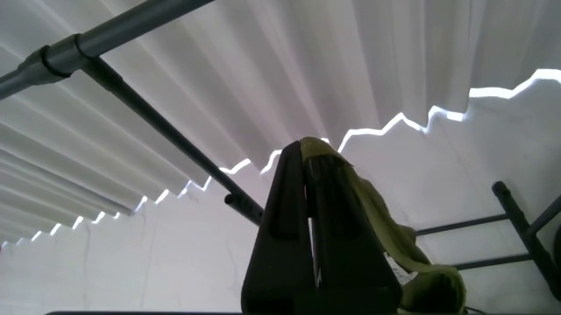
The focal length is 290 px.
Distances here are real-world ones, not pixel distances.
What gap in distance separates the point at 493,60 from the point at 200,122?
1.249 meters

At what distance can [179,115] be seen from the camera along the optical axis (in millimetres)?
1230

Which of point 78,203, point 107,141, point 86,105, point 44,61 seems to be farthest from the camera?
point 78,203

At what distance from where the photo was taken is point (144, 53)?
0.967m

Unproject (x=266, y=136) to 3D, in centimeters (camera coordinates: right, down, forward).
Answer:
(-6.5, -11.3, 142.5)

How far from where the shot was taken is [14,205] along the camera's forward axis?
1.629 metres

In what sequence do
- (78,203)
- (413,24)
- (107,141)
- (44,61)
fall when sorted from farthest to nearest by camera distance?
(78,203), (107,141), (413,24), (44,61)

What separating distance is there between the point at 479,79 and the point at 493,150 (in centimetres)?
31.2

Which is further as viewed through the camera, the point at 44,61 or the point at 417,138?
the point at 417,138

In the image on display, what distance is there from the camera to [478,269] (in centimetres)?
98.4

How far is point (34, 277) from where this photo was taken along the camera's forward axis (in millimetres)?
1834

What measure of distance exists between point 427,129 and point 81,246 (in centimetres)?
216.4

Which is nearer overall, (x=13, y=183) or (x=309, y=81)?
(x=309, y=81)

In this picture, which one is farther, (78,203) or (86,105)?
(78,203)

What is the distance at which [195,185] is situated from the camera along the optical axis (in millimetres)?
1702

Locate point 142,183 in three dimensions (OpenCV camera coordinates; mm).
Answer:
(-778, 136, 1611)

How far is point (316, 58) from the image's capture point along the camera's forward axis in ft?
3.507

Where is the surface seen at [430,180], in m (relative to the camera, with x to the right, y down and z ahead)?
(0.648, 0.090, 1.205)

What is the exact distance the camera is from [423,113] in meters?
1.292

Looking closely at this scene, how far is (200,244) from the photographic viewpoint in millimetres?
1484

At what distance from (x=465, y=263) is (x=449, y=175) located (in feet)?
1.187

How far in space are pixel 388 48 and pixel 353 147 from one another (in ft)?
1.709

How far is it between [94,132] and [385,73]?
127.0 centimetres
